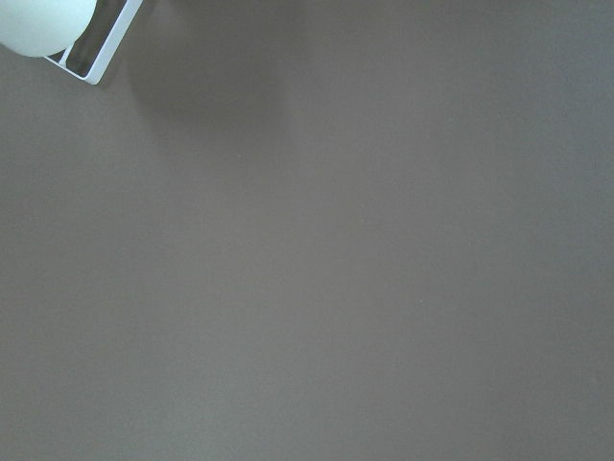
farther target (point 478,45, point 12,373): point 12,373
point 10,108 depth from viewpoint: 35.6 centimetres
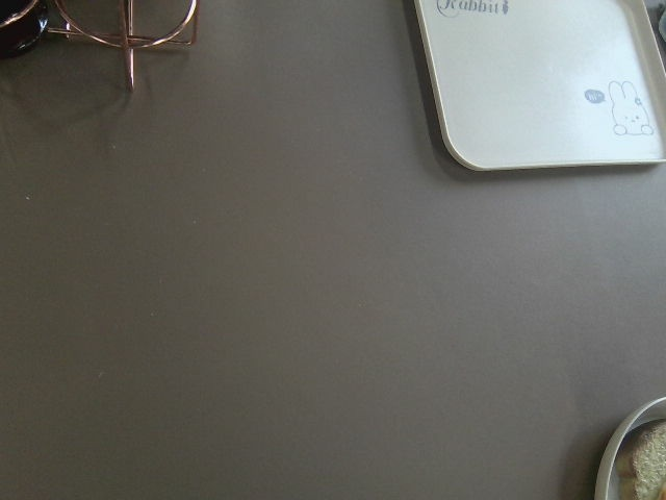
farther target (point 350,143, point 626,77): point 626,77
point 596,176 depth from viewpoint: 48.9 centimetres
